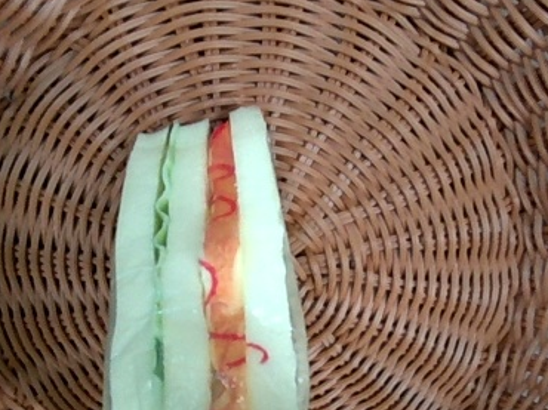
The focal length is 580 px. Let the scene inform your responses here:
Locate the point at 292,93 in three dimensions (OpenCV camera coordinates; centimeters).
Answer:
(0.7, -4.1, 21.6)

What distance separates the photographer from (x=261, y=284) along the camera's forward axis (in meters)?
0.16

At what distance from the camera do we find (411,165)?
22.2 centimetres

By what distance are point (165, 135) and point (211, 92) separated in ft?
0.10

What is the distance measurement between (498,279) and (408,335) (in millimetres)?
43

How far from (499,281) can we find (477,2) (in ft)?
0.35

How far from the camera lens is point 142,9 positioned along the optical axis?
0.21m

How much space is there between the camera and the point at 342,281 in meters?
0.22

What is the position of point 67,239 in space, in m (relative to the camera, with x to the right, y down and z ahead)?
(-0.078, 0.013, 0.217)

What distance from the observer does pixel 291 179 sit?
8.63 inches

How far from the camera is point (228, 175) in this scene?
0.18 metres

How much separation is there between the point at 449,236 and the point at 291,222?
0.206ft

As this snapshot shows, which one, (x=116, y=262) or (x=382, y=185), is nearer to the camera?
(x=116, y=262)

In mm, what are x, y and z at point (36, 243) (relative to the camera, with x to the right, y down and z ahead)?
(-90, 15, 217)

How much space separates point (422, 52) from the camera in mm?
218

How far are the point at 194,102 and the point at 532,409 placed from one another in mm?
176

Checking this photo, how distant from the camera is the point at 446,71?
219mm

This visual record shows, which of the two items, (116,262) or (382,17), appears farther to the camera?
(382,17)

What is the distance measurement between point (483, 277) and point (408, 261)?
0.03 metres

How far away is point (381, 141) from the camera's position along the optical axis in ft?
0.72

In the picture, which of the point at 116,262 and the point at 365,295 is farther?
the point at 365,295
